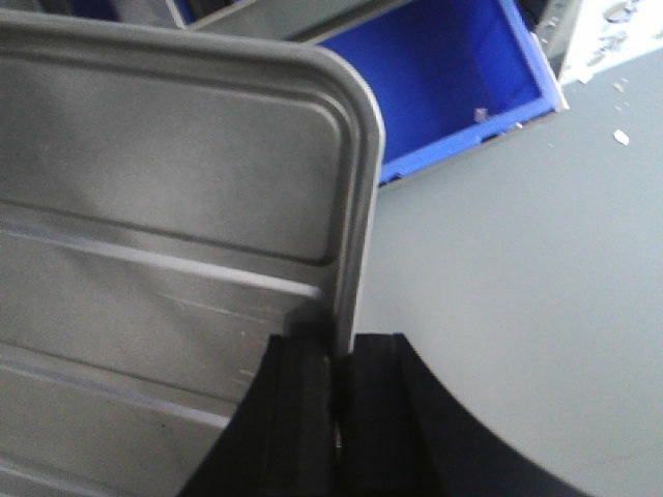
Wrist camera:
<question>Where in the image do you see any tray, and how far from the camera (in cm)? Don't guess: give "N/A" if it isn't shown.</question>
<answer>x=167, y=207, 13 cm</answer>
